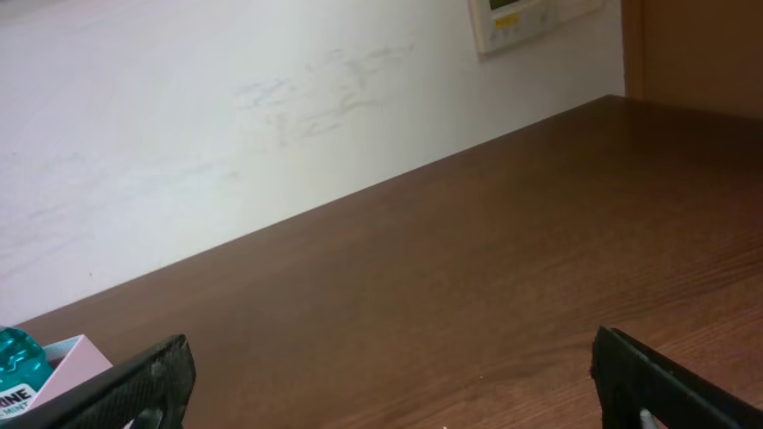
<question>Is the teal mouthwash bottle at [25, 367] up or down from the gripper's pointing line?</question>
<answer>Down.</answer>
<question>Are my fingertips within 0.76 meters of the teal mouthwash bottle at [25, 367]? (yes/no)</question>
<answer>Yes.</answer>
